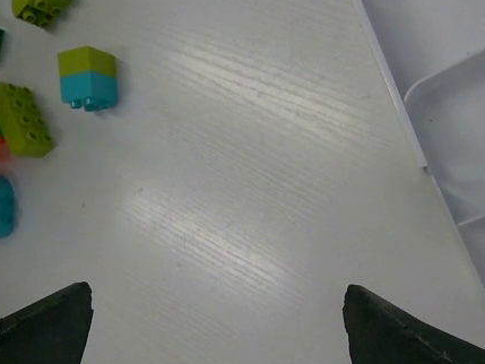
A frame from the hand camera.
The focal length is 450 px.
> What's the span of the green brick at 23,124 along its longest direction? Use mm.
Around 65 millimeters long.
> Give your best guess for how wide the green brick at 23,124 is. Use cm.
roughly 3.4 centimeters
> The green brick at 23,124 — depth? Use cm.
Estimated at 37.7 centimeters.
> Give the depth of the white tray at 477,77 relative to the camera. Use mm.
256 millimeters, roughly.
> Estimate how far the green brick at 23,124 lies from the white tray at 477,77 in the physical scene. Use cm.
Just about 34.3 centimeters.
